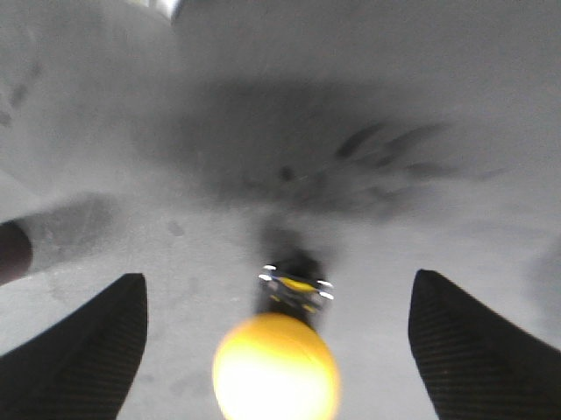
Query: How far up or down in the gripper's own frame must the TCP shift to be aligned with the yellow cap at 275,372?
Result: Down: 1.2 inches.
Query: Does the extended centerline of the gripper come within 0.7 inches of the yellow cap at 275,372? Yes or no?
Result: No.
